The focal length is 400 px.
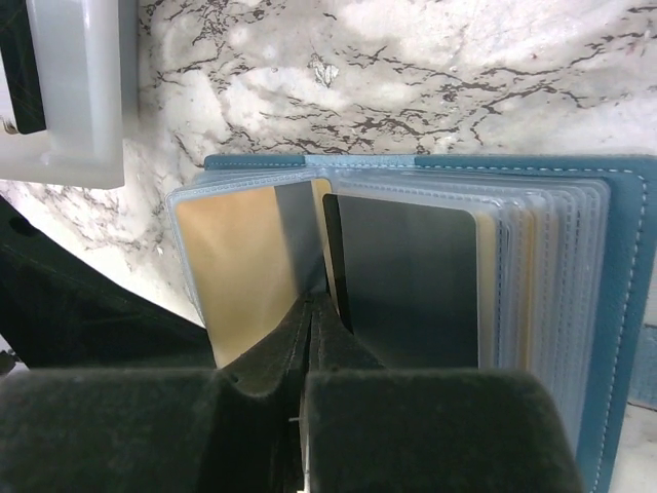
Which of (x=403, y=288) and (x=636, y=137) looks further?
(x=403, y=288)

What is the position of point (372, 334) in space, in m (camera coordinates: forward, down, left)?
(0.130, 0.027, -0.013)

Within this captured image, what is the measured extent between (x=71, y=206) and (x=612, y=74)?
13.37 inches

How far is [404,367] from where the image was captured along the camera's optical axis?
122mm

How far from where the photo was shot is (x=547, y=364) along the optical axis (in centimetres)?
9.8

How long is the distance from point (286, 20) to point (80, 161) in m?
0.105

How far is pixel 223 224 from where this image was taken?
0.466 ft

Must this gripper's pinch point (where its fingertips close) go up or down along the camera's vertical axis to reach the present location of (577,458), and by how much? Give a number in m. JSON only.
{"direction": "down", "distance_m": 0.041}

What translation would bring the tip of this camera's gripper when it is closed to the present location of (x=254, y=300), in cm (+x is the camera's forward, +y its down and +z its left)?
(0.4, 0.0, 2.4)

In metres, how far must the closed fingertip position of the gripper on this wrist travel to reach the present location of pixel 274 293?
0.017

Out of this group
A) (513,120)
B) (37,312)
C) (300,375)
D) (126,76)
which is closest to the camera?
(300,375)

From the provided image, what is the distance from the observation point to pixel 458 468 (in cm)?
2.9

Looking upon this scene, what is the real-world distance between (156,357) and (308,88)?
11.2cm

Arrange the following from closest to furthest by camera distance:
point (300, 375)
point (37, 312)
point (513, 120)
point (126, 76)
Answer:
1. point (300, 375)
2. point (513, 120)
3. point (37, 312)
4. point (126, 76)

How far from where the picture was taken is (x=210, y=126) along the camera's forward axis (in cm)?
17.0

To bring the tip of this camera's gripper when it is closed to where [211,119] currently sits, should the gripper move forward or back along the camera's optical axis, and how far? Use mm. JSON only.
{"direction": "forward", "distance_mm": 19}

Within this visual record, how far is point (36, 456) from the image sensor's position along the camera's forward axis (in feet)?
0.097

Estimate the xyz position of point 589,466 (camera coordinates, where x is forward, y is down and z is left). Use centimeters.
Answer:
(11.6, 6.3, -7.5)

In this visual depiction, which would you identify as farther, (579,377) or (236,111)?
(236,111)

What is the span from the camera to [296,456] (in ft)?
0.214

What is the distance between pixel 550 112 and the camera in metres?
0.093

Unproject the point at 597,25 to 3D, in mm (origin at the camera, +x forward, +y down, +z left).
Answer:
(83, -47, -55)

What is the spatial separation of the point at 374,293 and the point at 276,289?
0.154 feet

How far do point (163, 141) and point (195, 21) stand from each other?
0.205 feet

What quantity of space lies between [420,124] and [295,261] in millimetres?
67

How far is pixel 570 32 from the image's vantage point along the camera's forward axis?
0.086m

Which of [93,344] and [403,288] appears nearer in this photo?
[403,288]
